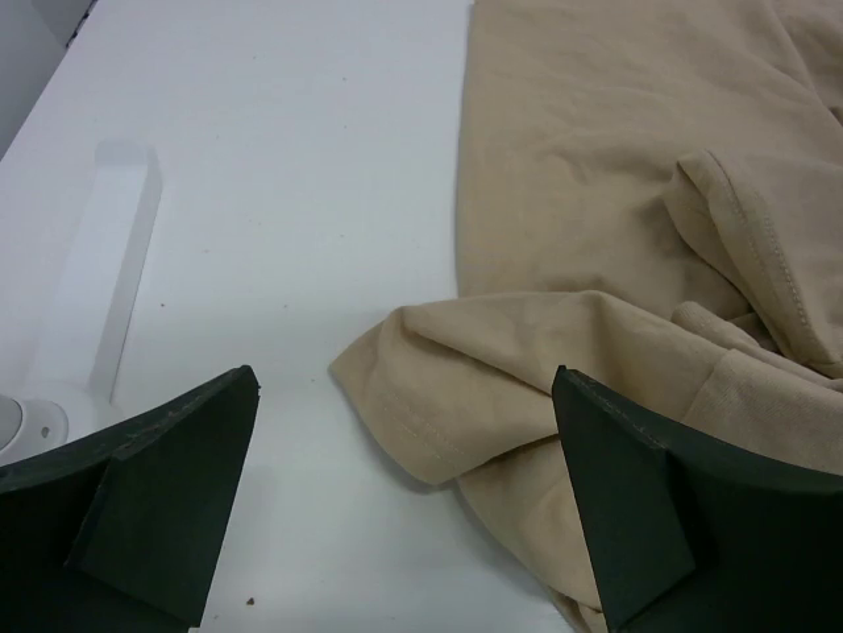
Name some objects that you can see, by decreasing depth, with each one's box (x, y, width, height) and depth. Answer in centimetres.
- beige cloth: [333, 0, 510, 630], 28.0 cm
- white plastic handle: [0, 141, 162, 325], 21.4 cm

